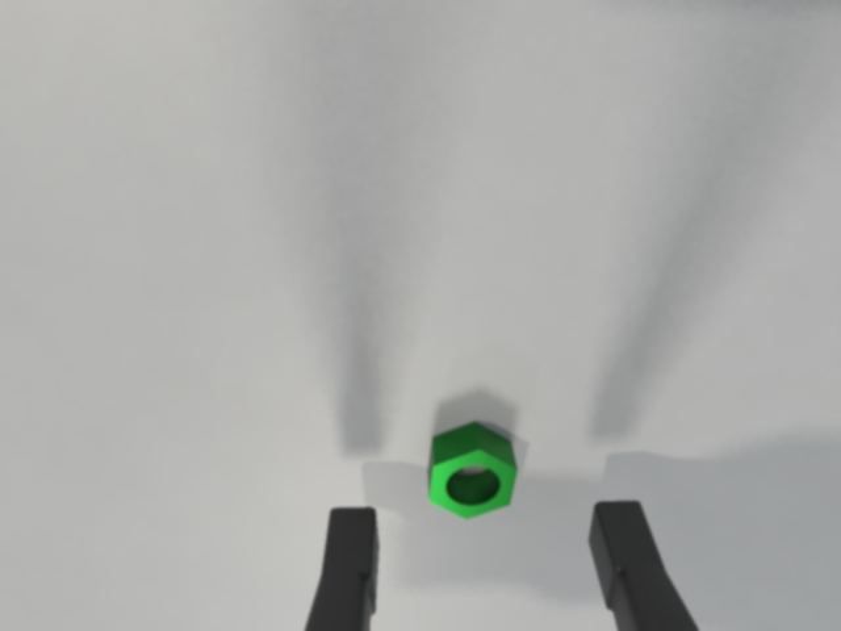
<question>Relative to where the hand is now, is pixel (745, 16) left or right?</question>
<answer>Right.</answer>
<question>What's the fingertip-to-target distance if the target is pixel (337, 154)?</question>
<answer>3 in.</answer>
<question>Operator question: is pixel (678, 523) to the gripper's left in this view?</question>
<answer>No.</answer>
